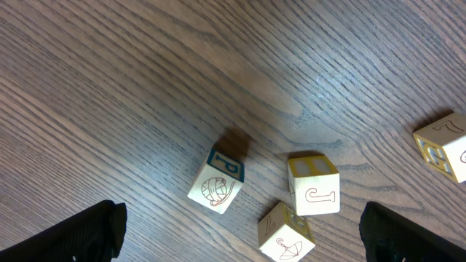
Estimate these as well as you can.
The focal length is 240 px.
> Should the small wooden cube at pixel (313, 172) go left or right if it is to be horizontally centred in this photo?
left
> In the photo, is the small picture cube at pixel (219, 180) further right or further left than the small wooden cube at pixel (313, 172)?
left
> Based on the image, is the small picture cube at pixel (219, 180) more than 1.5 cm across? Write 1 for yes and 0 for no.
1
